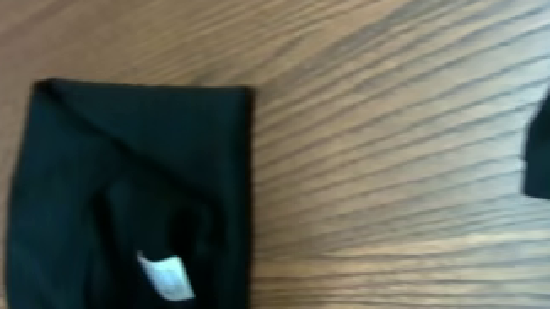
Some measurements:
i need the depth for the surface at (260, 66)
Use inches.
Depth: 12.7 in.
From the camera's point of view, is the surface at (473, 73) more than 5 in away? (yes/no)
yes
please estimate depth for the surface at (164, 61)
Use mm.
369 mm, roughly.
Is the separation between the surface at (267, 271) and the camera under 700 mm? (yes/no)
yes
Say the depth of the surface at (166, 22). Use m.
Estimated at 0.366 m.
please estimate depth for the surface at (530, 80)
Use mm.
Its depth is about 231 mm.
